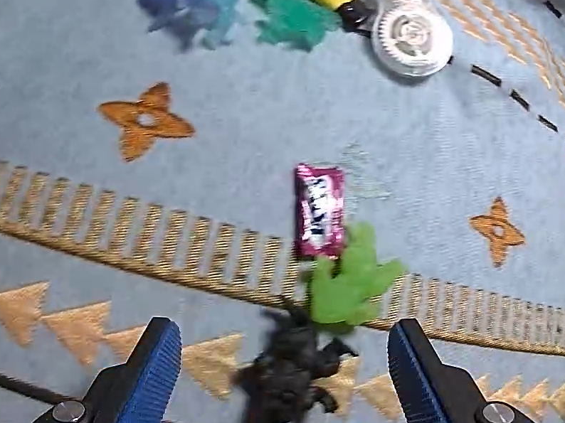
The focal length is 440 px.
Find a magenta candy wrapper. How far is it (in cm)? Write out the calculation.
Location: (319, 208)
Edge pixels: (319, 166), (319, 255)
Span in pixels = 255 - 166 = 89 px
True span: about 4.3 cm
Depth = focal length * true span / span in pixels = 440 * 4.3 / 89 = 21.3 cm
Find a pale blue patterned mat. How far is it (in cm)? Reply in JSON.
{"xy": [15, 139], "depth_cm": 16.9}
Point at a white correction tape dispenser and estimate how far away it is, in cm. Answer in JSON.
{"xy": [410, 25], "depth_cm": 23.6}
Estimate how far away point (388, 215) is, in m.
0.21
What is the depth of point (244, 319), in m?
0.18
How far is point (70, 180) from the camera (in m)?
0.17
